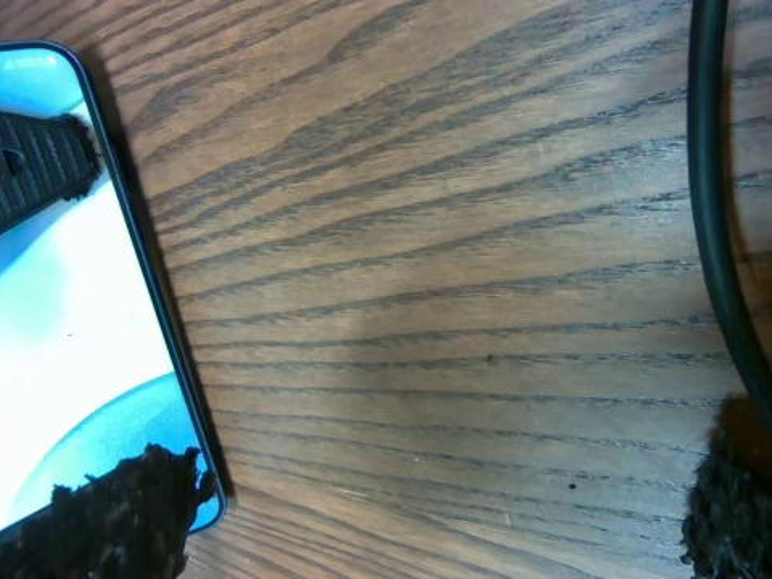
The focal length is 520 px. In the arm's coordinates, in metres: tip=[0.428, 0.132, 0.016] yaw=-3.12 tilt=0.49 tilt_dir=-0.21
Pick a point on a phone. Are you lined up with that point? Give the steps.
Phone: at (66, 370)
Going straight down, the gripper lands at: (503, 411)
Error right in the image ~ -0.142 m
Error up in the image ~ -0.016 m (measured in the arm's xy plane; from this camera angle, the point appears above the landing spot)
Image right, in the arm's axes = (cos(yaw), sin(yaw)) = (cos(-3.12), sin(-3.12)) = (-1.000, -0.022)
Image up, in the arm's axes = (-sin(yaw), cos(yaw)) = (0.022, -1.000)
Move = error right * image right + error up * image up = -0.142 * (-1.000, -0.022) + (-0.016) * (0.022, -1.000) = (0.142, 0.019) m
New position = tip + move = (0.428, 0.132) + (0.142, 0.019) = (0.570, 0.151) m
Length of the move = sqrt(0.142**2 + 0.019**2) = 0.143 m
Lined up (within 0.02 m)? 0.143 >= 0.02, so no
